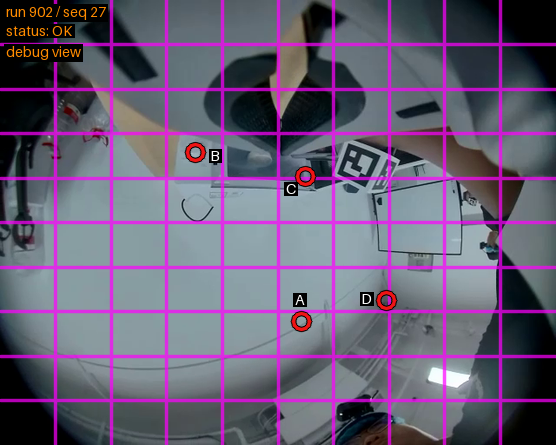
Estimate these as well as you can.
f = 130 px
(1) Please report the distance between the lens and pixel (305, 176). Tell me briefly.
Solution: Estimated at 17.2 inches.
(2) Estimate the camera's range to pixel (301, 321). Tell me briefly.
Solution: Estimated at 40.8 inches.
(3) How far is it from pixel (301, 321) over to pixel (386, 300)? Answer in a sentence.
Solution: The distance is about 86.4 inches.
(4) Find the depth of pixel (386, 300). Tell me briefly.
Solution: Around 75.4 inches.
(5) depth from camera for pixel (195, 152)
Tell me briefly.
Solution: Roughly 9.0 inches from the viewpoint.
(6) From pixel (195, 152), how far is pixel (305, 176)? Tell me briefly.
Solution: Roughly 13.4 inches in a straight line.
